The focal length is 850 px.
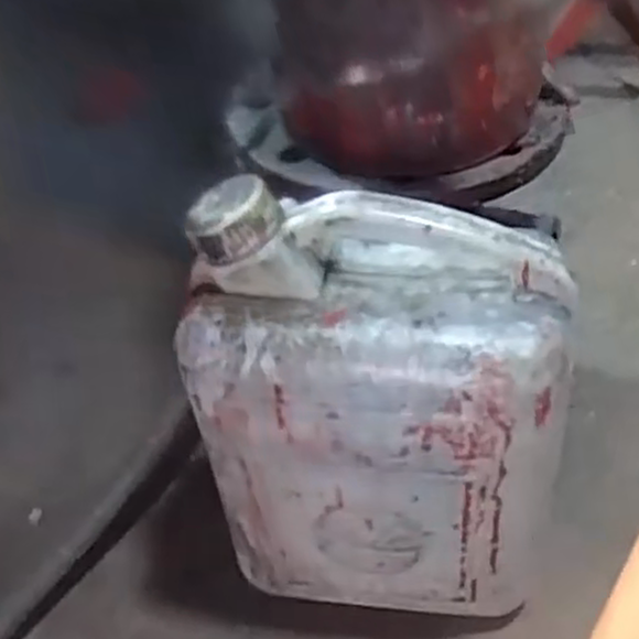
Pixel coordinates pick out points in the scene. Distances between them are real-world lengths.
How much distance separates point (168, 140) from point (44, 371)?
398mm

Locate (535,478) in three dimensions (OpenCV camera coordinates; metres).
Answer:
(0.157, 0.115, 0.597)

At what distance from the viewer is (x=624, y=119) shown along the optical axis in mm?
909

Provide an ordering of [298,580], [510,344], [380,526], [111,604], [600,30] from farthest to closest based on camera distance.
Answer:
1. [600,30]
2. [111,604]
3. [298,580]
4. [380,526]
5. [510,344]

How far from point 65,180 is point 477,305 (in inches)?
28.45

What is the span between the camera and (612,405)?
64.4cm

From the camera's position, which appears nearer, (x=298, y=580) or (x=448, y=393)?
(x=448, y=393)

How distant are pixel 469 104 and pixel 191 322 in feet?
0.614

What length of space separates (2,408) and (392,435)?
413 mm

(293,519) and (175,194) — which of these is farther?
(175,194)

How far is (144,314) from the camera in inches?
29.49

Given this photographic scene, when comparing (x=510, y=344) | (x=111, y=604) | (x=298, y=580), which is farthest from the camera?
(x=111, y=604)

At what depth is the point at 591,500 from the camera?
0.581 meters

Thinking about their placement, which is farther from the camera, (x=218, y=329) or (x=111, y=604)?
(x=111, y=604)

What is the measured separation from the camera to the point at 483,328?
38.2cm

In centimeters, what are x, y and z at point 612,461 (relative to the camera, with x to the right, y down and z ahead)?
(21.5, 10.4, 60.3)

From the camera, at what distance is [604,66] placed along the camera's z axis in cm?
99.1

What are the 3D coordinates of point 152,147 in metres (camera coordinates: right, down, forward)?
(-0.193, -0.199, 1.018)

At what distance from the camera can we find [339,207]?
15.35 inches

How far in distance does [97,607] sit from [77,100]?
64.9 centimetres

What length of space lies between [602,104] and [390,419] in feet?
2.190

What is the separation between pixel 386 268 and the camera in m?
0.419

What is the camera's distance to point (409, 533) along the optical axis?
0.448 m
